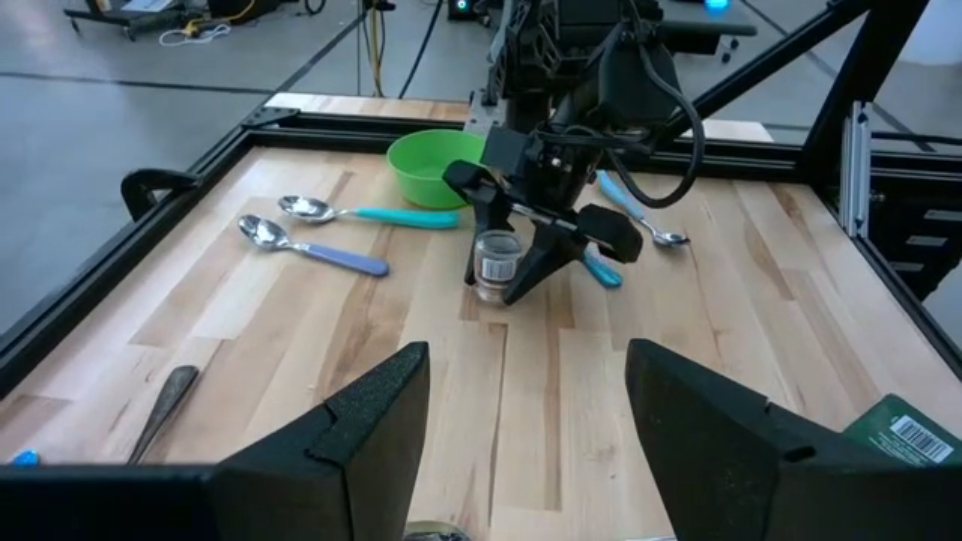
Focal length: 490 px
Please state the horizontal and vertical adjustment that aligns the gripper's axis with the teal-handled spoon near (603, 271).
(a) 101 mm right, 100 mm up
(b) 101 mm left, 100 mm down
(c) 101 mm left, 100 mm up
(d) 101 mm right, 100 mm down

(d) 101 mm right, 100 mm down

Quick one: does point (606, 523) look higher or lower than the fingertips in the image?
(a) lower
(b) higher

(a) lower

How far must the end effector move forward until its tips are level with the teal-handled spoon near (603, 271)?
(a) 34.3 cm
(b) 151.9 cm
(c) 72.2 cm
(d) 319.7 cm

(a) 34.3 cm

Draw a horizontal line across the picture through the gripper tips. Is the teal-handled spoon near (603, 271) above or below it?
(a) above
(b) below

(a) above

